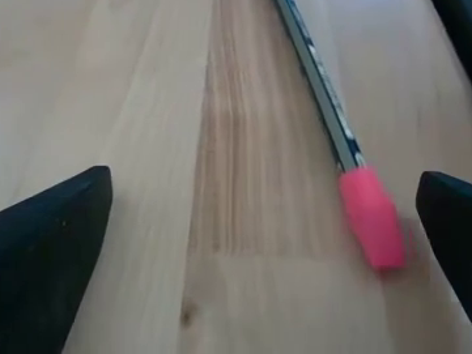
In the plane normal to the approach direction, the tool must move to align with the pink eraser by 2.7 cm right and 0.1 cm down.
